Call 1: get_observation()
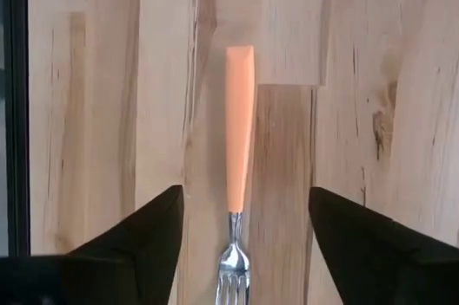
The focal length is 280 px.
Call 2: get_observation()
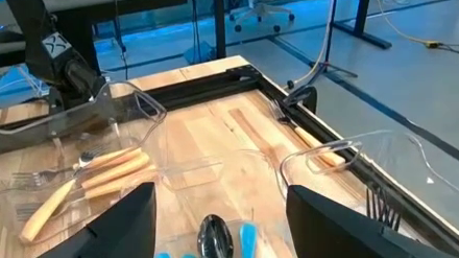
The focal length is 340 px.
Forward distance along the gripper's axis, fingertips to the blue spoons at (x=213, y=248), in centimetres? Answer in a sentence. The blue spoons at (x=213, y=248) are 21.8 cm ahead.
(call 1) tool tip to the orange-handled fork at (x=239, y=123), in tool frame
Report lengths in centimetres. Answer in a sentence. The fingertips need to go 0.3 cm to the left, 0.5 cm up and 8.7 cm forward.
